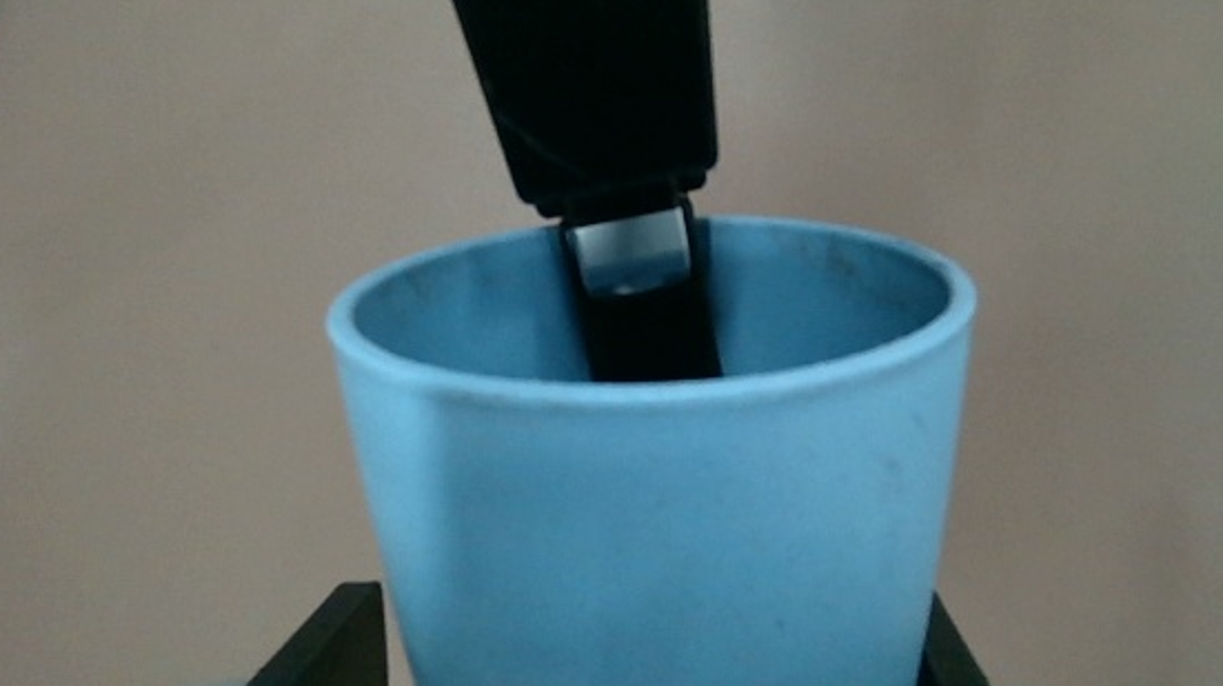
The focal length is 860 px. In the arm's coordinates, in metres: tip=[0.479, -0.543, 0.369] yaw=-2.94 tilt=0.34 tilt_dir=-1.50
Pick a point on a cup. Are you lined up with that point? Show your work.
Cup: pixel (662, 587)
Going straight down, the gripper lands at: (636, 639)
Gap right in the image ≈ 0.005 m
Gap up in the image ≈ 0.014 m
Image right, in the arm's axes = (cos(yaw), sin(yaw)) = (cos(-2.94), sin(-2.94)) = (-0.980, -0.200)
Image up, in the arm's axes = (-sin(yaw), cos(yaw)) = (0.200, -0.980)
Move = gap right · image right + gap up · image up = 0.005 · (-0.980, -0.200) + 0.014 · (0.200, -0.980) = (-0.002, -0.015) m
New position = tip + move = (0.479, -0.543) + (-0.002, -0.015) = (0.477, -0.558) m
Length of the move = √((-0.002)² + (-0.015)²) = 0.015 m
Lined up (within 0.02 m)? 0.015 < 0.02, so yes
